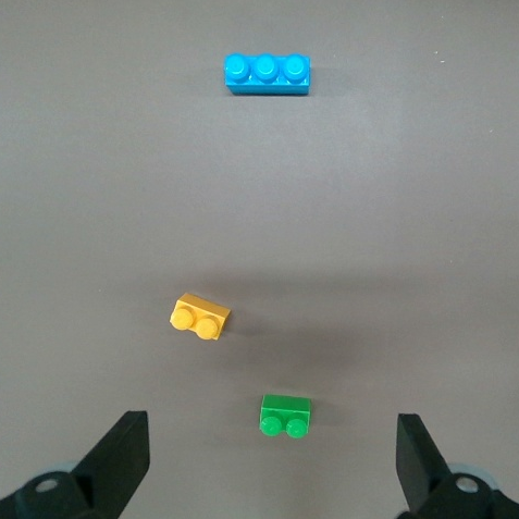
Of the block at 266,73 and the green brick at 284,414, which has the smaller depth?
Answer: block
